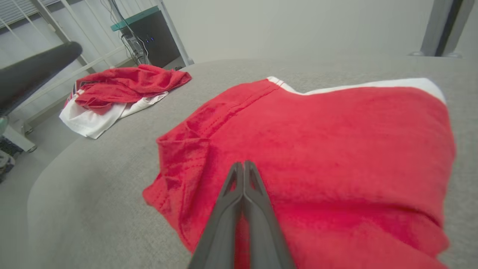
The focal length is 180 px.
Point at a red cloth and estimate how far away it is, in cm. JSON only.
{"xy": [125, 84], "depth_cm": 35.3}
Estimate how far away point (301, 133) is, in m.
0.109
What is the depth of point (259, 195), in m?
0.078
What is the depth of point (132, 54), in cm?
187.1
